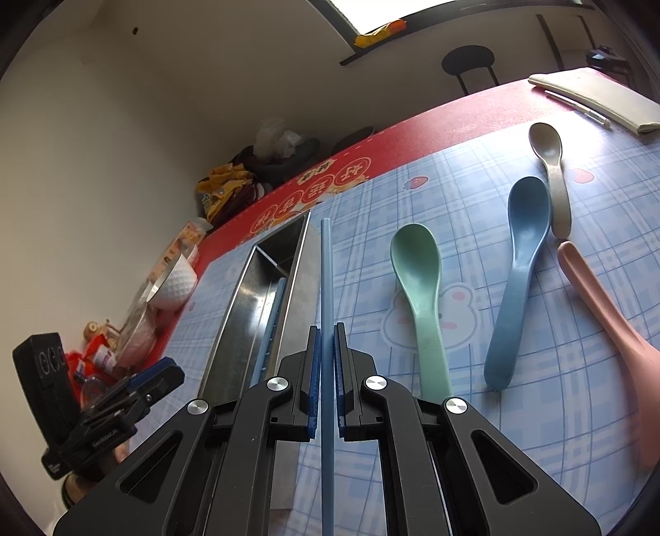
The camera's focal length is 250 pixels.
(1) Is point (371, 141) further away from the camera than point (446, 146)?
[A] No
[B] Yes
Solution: [B]
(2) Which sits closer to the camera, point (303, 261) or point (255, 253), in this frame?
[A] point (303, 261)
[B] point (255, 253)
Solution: [A]
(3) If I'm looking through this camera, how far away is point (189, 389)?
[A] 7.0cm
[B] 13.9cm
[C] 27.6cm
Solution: [C]
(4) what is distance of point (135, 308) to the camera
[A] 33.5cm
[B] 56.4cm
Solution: [B]
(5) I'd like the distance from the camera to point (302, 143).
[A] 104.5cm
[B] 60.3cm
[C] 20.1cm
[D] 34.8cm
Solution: [A]
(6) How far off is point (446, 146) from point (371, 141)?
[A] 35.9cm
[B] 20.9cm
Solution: [B]
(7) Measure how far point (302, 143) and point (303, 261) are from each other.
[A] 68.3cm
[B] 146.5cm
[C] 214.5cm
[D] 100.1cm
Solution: [D]
